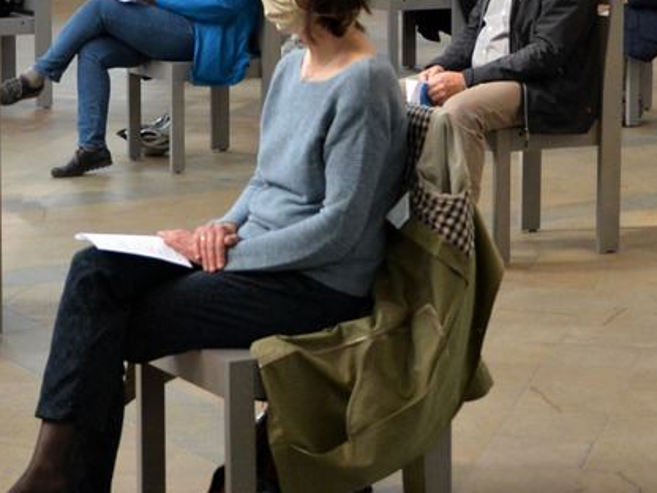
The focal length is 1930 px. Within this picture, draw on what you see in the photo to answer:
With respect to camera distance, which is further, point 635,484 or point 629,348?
point 629,348

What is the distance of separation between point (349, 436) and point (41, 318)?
2408 millimetres

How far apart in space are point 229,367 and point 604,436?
133 cm

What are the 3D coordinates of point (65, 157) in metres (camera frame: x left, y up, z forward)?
(1.16, 0.40, 8.61)

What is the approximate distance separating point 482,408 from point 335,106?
1.37 m

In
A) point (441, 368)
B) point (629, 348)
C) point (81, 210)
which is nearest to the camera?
point (441, 368)

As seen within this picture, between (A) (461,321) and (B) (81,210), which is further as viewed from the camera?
(B) (81,210)

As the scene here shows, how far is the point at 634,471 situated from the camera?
4298 mm

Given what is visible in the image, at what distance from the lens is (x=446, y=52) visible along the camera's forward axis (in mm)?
6711

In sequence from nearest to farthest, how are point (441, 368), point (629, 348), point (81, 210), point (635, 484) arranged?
point (441, 368) → point (635, 484) → point (629, 348) → point (81, 210)

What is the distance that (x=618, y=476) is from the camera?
4265 millimetres

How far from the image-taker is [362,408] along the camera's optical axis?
11.6 ft

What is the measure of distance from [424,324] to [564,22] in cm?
278

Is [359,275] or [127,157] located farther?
[127,157]

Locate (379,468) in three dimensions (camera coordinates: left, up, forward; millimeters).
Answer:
(-95, -407, 3559)

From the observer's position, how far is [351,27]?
378cm

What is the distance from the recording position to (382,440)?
3541 mm

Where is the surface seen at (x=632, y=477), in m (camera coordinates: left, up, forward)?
(-0.67, -0.51, 4.26)

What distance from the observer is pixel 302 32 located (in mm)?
3768

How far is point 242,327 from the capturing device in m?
3.66

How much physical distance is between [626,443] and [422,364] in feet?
3.58

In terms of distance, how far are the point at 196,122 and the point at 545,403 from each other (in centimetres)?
510

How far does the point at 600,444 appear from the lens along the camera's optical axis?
4.49 meters
